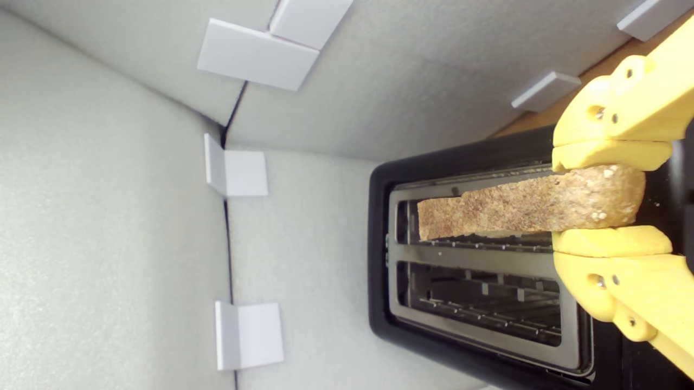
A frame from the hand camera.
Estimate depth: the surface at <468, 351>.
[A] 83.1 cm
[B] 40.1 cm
B
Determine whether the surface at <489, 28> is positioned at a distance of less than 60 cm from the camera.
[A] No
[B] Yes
B
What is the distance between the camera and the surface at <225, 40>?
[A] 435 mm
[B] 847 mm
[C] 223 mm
A
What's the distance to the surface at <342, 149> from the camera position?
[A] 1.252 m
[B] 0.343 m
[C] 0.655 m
C
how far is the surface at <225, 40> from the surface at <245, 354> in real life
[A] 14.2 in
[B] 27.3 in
A
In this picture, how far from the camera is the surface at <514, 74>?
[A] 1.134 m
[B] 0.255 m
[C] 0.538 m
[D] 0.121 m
C
